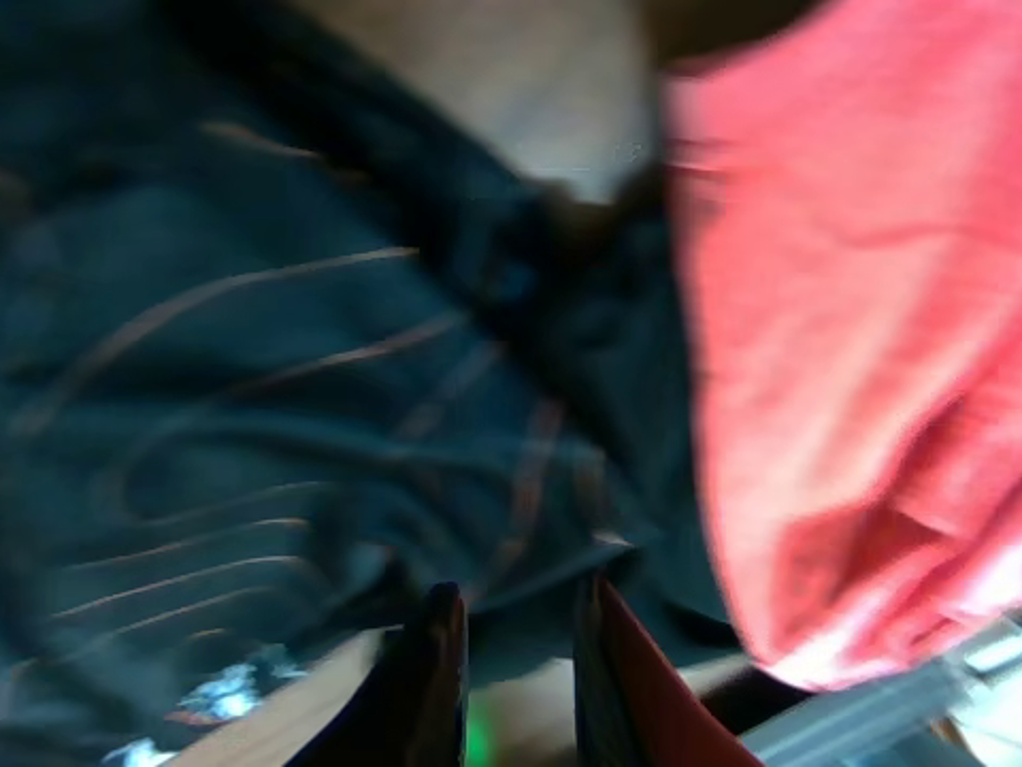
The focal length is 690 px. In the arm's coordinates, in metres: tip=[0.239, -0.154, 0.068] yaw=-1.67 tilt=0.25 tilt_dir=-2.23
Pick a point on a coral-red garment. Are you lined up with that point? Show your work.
Coral-red garment: pixel (940, 156)
Going straight down, the gripper lands at: (448, 366)
Error right in the picture: about 0.097 m
Error up in the picture: about 0.046 m
Picture right, in the arm's axes = (cos(yaw), sin(yaw)) = (cos(-1.67), sin(-1.67)) = (-0.099, -0.995)
Picture up, in the arm's axes = (-sin(yaw), cos(yaw)) = (0.995, -0.099)
Move = error right * picture right + error up * picture up = 0.097 * (-0.099, -0.995) + 0.046 * (0.995, -0.099) = (0.036, -0.101) m
Goal = tip + move = (0.239, -0.154) + (0.036, -0.101) = (0.275, -0.255) m
Distance to move = sqrt(0.036^2 + (-0.101)^2) = 0.107 m
Lined up (within 0.02 m)? 0.107 >= 0.02, so no
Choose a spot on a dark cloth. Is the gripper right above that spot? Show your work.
Dark cloth: pixel (92, 180)
Going straight down, the gripper lands at: (448, 366)
Error right in the picture: about -0.063 m
Error up in the picture: about 0.044 m
Picture right, in the arm's axes = (cos(yaw), sin(yaw)) = (cos(-1.67), sin(-1.67)) = (-0.099, -0.995)
Picture up, in the arm's axes = (-sin(yaw), cos(yaw)) = (0.995, -0.099)
Move = error right * picture right + error up * picture up = -0.063 * (-0.099, -0.995) + 0.044 * (0.995, -0.099) = (0.050, 0.058) m
Goal = tip + move = (0.239, -0.154) + (0.050, 0.058) = (0.289, -0.096) m
Distance to move = sqrt(0.050^2 + 0.058^2) = 0.077 m
Lined up (within 0.02 m)? 0.077 >= 0.02, so no
